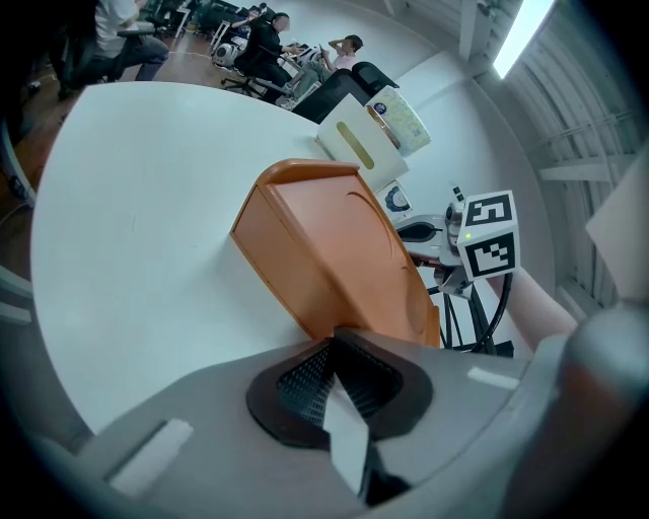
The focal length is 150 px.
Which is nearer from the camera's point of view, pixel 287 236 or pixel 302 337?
pixel 287 236

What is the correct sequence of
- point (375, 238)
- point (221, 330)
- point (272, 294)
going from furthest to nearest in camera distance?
point (375, 238), point (272, 294), point (221, 330)

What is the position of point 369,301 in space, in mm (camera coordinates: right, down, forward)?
(29, 32, 105)

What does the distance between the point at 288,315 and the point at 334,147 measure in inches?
13.07

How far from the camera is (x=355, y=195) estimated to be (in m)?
0.153

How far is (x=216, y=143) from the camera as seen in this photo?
13.2 cm

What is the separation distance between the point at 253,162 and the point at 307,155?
14.0cm

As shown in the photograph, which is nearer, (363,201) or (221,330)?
(221,330)

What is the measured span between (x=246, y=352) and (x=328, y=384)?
0.208 ft

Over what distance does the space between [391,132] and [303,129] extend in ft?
0.672

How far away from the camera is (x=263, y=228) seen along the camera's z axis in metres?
0.095

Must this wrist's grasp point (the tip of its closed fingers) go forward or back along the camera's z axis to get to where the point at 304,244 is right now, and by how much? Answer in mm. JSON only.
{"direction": "back", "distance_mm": 23}

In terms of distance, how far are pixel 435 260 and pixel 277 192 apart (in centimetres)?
18.7

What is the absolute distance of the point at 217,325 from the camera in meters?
0.086

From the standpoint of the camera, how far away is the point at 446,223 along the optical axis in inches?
6.39

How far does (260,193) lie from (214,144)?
0.138m

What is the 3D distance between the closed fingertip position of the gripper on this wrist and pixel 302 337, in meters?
0.036

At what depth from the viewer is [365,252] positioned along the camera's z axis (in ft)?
0.407

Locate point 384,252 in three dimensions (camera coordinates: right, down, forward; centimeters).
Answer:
(5.6, -0.4, 14.7)

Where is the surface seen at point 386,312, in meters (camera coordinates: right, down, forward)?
(0.052, 0.050, 0.126)

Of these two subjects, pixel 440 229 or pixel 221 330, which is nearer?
pixel 221 330

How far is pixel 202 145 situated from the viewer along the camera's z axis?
0.118 m

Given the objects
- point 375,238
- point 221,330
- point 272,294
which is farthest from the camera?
point 375,238

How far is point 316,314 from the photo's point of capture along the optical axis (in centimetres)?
11.2

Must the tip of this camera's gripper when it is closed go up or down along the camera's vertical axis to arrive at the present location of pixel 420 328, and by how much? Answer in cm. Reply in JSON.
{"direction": "down", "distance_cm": 2.9}

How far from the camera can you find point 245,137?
0.168m

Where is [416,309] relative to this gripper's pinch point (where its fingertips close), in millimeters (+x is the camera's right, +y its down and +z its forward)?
(92, 7, 45)
